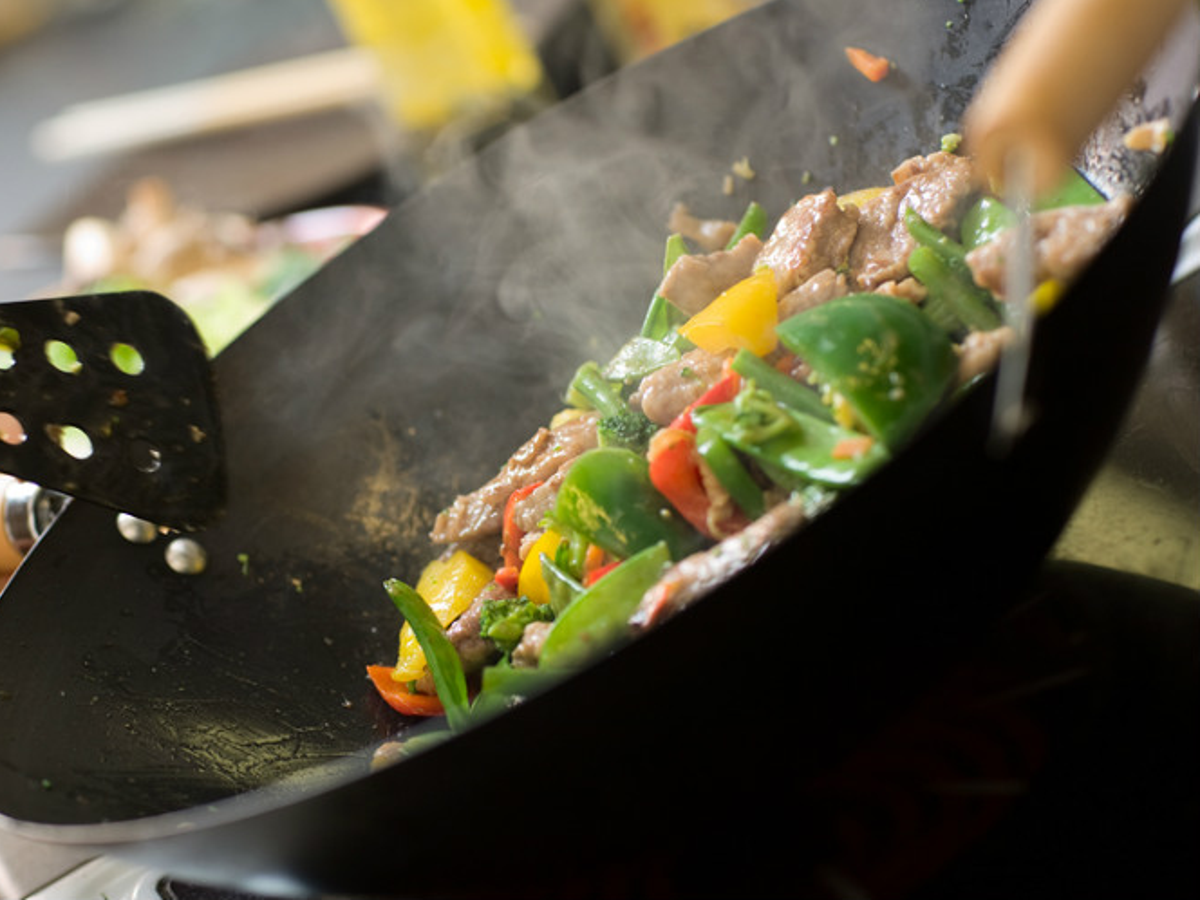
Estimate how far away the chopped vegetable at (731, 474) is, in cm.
94.2
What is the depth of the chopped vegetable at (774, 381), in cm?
94.1
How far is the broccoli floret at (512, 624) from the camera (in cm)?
97.5
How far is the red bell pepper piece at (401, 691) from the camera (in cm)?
99.8
